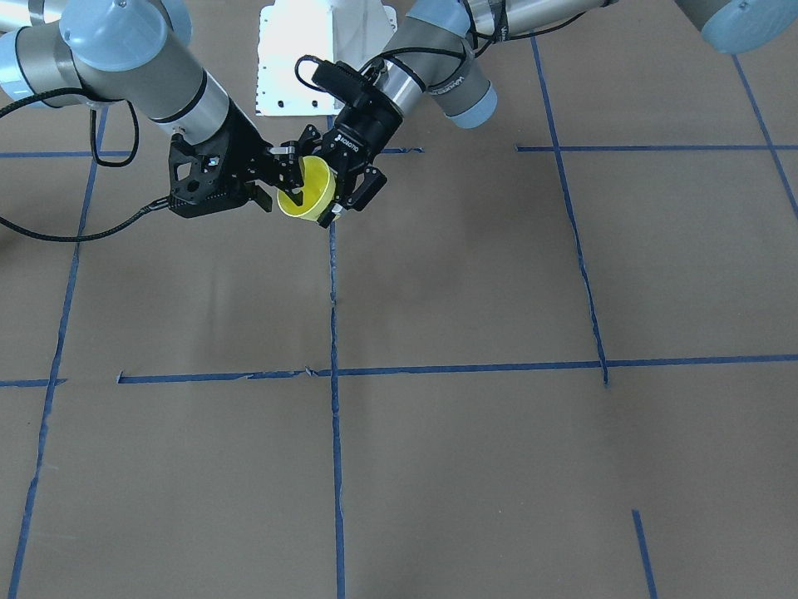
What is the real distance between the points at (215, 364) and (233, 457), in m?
0.137
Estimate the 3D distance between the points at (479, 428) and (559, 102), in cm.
63.6
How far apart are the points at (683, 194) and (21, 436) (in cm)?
110.6
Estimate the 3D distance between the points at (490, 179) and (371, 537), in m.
0.609
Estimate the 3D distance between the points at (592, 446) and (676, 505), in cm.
12.9
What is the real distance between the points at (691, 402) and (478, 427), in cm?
32.2
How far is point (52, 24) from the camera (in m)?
0.532
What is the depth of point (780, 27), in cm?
76.0
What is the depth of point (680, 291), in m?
0.920
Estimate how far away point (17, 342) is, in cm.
83.8
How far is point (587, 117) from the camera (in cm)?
105.8
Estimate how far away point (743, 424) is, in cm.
83.1
